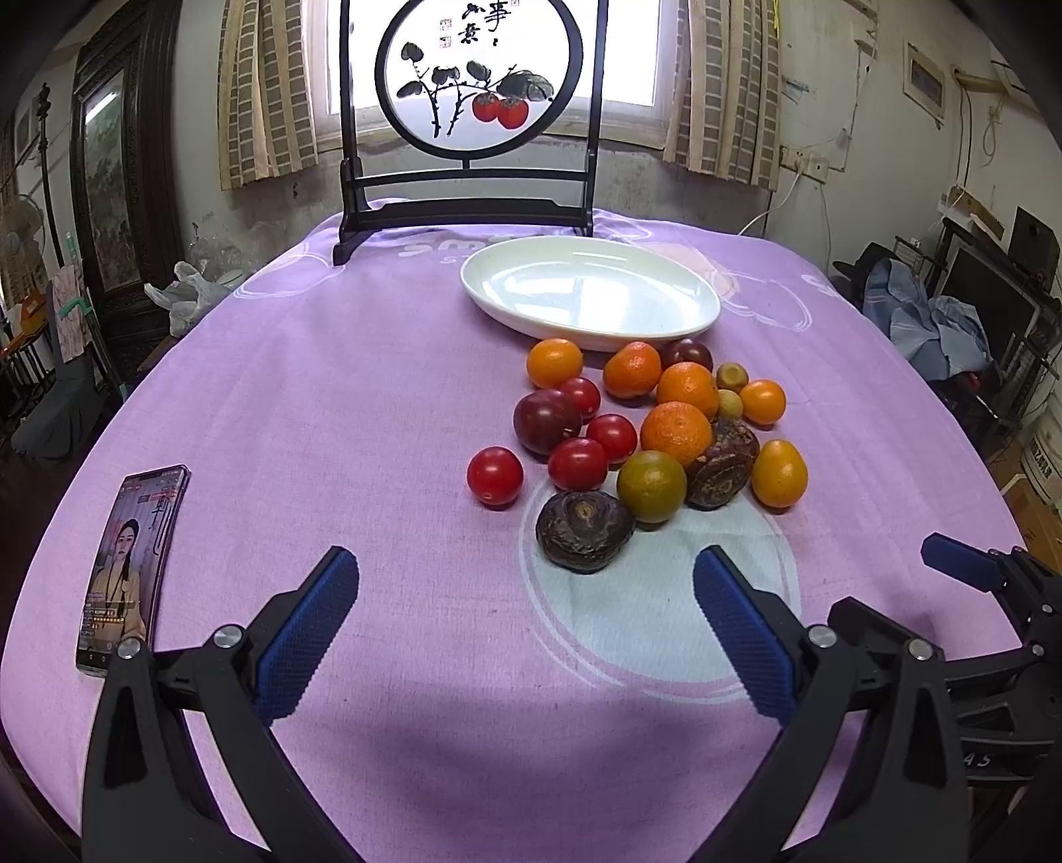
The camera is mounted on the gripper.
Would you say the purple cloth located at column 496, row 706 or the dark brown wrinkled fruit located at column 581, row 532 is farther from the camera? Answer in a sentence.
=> It's the dark brown wrinkled fruit.
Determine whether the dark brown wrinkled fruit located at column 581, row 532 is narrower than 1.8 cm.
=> no
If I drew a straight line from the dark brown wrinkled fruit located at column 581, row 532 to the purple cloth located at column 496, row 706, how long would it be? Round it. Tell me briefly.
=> Just about 9 cm.
